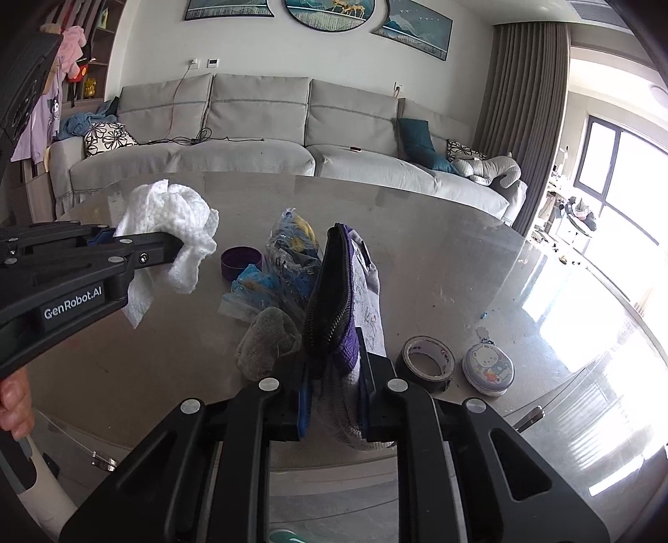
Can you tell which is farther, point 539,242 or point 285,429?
point 539,242

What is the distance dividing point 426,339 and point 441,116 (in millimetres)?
2366

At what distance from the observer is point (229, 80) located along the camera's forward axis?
1.334 m

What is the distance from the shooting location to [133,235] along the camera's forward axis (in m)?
0.100

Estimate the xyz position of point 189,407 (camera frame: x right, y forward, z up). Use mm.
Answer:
(-44, 62, -41)

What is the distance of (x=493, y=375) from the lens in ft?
0.588

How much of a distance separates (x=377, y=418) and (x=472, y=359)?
0.174 metres

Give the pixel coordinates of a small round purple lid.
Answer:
(241,262)

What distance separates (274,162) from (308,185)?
68.3 centimetres

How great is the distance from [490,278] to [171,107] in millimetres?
2026

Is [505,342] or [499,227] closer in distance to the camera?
[505,342]

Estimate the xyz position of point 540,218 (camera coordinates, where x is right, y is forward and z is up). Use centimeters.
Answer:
(292.8, 267.4, 79.3)

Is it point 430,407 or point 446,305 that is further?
point 446,305

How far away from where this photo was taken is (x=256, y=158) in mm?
1116

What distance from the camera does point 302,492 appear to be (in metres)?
0.108

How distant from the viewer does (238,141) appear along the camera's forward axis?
121.6 centimetres

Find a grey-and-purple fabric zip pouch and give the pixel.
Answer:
(355, 309)

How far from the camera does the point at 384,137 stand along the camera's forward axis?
5.659 feet

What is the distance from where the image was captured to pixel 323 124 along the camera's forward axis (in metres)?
1.604
